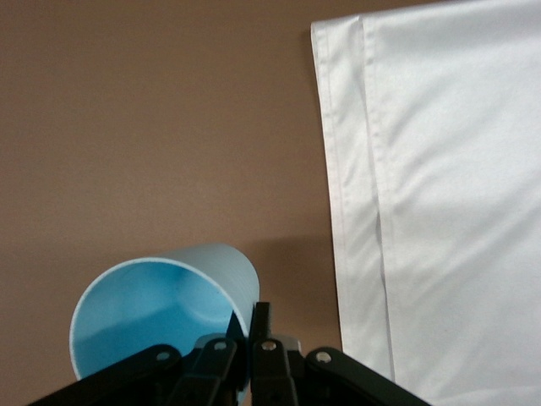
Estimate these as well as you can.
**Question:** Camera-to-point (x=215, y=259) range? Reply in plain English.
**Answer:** In this image, the depth of point (x=215, y=259) is roughly 16.0 centimeters.

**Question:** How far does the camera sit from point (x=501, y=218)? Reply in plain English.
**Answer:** The distance between the camera and point (x=501, y=218) comes out to 29.0 centimeters.

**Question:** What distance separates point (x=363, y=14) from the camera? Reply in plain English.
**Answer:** Point (x=363, y=14) sits 29.7 centimeters from the camera.

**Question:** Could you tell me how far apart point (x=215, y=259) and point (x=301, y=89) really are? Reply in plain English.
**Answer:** The direct distance between point (x=215, y=259) and point (x=301, y=89) works out to 20.3 centimeters.

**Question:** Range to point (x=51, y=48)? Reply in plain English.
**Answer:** Looking through the camera, point (x=51, y=48) is about 31.4 centimeters away.

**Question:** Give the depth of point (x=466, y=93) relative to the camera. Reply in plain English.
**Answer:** Looking through the camera, point (x=466, y=93) is about 29.3 centimeters away.

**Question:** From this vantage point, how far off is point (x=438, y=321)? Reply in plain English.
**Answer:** Looking through the camera, point (x=438, y=321) is about 29.1 centimeters away.

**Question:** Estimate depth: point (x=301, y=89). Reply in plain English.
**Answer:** In this image, the depth of point (x=301, y=89) is roughly 30.2 centimeters.

